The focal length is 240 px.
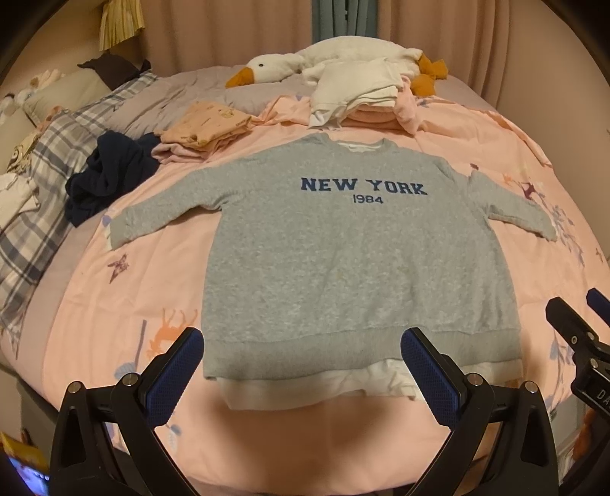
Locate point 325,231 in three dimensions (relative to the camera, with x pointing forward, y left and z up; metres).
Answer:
(0.316, -0.028, 0.042)

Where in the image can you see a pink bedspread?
(539, 280)

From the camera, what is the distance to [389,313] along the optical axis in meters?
0.233

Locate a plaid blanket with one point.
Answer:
(46, 183)

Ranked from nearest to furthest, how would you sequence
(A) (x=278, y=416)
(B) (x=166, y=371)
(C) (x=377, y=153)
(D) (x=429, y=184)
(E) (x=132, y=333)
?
(B) (x=166, y=371)
(A) (x=278, y=416)
(E) (x=132, y=333)
(D) (x=429, y=184)
(C) (x=377, y=153)

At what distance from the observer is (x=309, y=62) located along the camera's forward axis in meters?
0.689

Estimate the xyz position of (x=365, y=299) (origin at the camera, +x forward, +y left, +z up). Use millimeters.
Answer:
(249, -66, -40)

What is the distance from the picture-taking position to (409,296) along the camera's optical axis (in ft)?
0.805

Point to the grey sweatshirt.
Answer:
(343, 260)

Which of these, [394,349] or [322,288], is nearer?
[394,349]

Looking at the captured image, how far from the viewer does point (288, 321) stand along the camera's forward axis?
23.8 centimetres

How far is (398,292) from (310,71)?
0.794 meters

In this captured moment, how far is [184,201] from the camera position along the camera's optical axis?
1.154 feet

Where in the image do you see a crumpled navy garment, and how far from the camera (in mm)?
(110, 175), 353 mm

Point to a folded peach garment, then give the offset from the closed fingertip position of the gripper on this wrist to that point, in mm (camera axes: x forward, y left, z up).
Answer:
(208, 124), offset (305, 217, 347)

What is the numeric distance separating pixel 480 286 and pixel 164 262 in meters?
0.444

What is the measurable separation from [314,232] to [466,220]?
257 millimetres

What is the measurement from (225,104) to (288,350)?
667 millimetres

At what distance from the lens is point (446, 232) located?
1.007 ft

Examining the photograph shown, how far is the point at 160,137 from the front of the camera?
0.475m

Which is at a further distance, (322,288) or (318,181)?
(318,181)

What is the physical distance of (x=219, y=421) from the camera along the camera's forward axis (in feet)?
0.601
